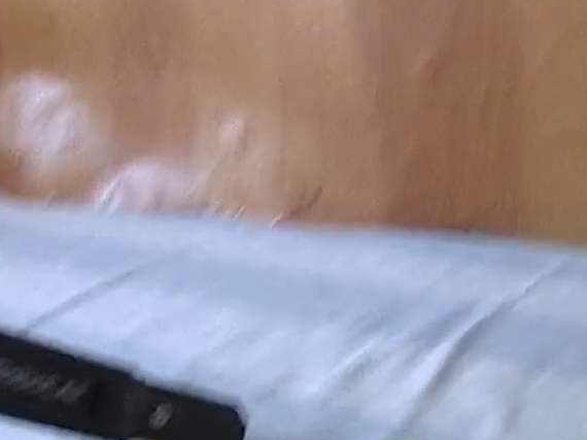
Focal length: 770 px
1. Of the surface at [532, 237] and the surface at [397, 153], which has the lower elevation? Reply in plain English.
It's the surface at [532, 237].
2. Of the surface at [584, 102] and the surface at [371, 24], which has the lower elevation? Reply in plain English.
The surface at [584, 102] is lower.
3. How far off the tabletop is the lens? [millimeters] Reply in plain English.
The camera is at 144mm.
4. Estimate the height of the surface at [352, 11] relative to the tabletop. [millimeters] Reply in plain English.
It's 144mm up.
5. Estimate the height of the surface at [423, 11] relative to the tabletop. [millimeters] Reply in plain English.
It's 142mm up.
